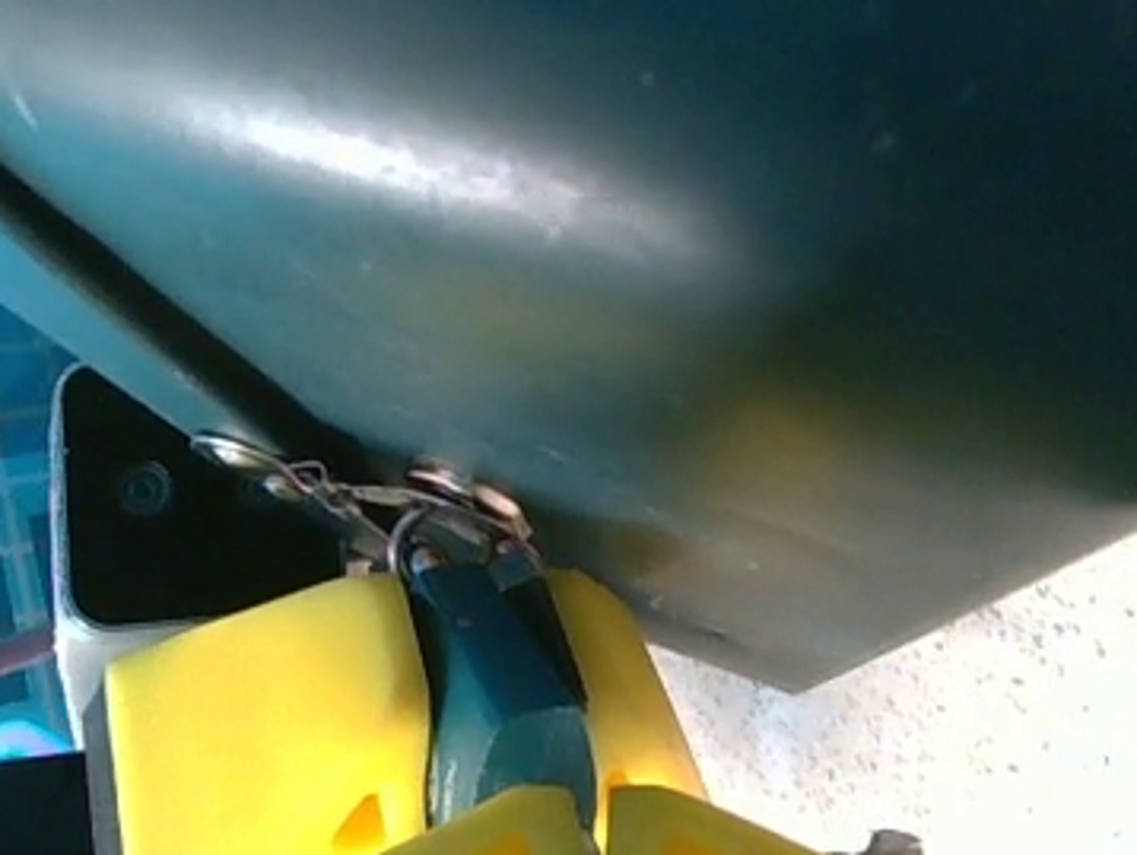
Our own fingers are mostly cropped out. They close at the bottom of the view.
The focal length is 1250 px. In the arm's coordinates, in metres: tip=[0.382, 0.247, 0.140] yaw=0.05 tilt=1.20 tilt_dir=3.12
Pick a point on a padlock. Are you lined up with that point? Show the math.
Padlock: pixel (503, 710)
Where the gripper would land, going straight down: right of the image
Error right in the image ≈ -0.012 m
Error up in the image ≈ 0.006 m
Image right, in the arm's axes = (cos(yaw), sin(yaw)) = (cos(0.05), sin(0.05)) = (0.999, 0.050)
Image up, in the arm's axes = (-sin(yaw), cos(yaw)) = (-0.050, 0.999)
Move = error right × image right + error up × image up = -0.012 × (0.999, 0.050) + 0.006 × (-0.050, 0.999) = (-0.012, 0.005) m
Target = tip + move = (0.382, 0.247) + (-0.012, 0.005) = (0.370, 0.252) m
Length of the move = √((-0.012)² + 0.005²) = 0.013 m
Lined up (within 0.02 m)? 0.013 < 0.02, so yes
